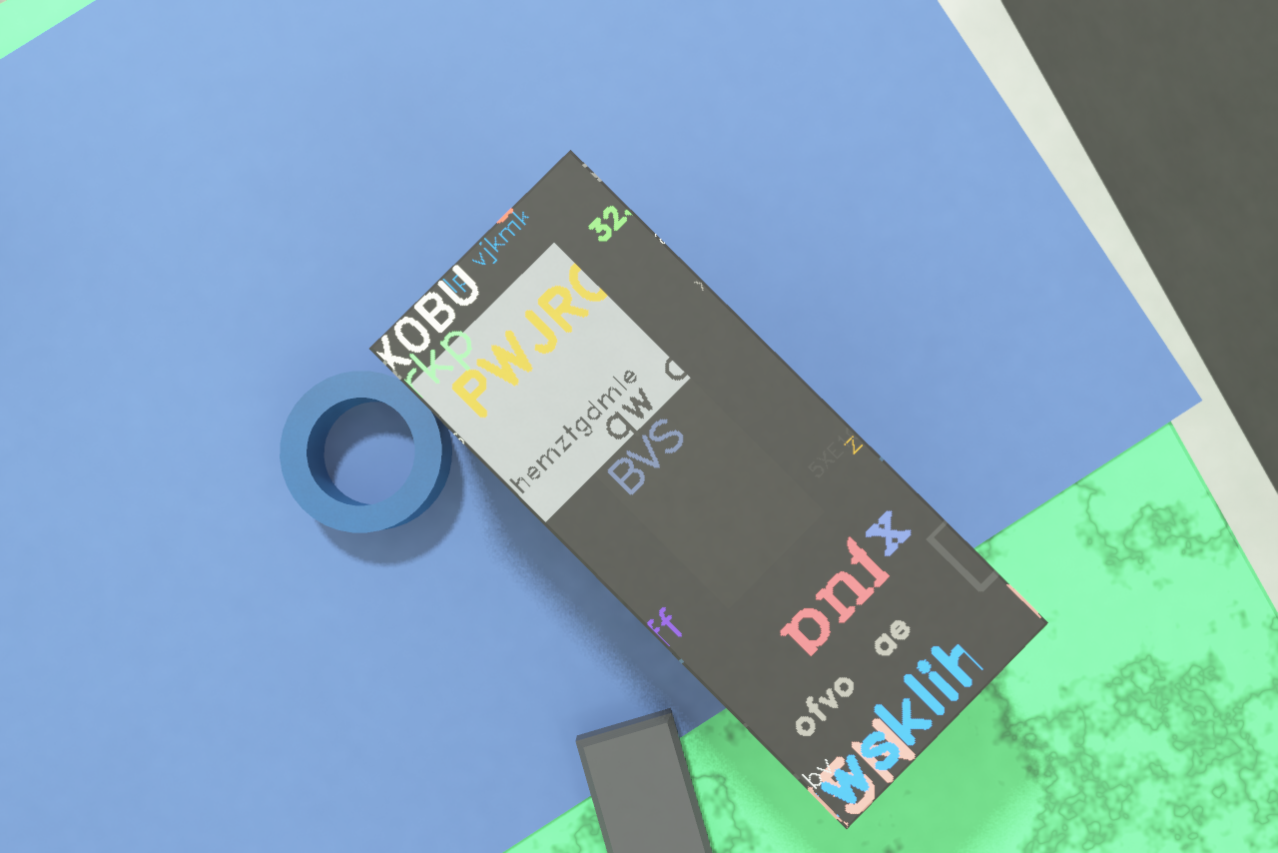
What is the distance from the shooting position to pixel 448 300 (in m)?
0.27

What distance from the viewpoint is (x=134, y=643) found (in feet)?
1.18

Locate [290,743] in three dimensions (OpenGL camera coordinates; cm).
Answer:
(-10.7, -9.8, -35.9)

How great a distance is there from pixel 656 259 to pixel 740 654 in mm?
94

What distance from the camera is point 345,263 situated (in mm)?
366

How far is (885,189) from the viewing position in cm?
36.7

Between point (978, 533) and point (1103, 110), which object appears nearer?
point (978, 533)

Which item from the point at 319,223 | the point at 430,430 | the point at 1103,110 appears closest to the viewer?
the point at 430,430

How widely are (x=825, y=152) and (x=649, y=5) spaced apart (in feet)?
0.24

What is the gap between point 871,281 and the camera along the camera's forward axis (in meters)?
0.36

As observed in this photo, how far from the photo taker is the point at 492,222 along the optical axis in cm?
36.7

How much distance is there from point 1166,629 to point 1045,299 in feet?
0.36

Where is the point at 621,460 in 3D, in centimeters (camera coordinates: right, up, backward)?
(-0.4, -0.8, -27.1)

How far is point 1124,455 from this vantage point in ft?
1.20

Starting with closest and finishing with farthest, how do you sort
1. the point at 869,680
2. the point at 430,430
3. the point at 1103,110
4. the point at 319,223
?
the point at 869,680
the point at 430,430
the point at 319,223
the point at 1103,110

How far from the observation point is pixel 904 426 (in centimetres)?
36.3

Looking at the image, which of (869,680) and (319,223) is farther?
(319,223)

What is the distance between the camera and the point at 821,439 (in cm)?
27.1

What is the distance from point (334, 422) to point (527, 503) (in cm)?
11.8

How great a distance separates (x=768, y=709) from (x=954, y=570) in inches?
2.10

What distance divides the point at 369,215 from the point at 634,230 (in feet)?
0.42

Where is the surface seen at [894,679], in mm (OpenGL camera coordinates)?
(59, -58, -268)
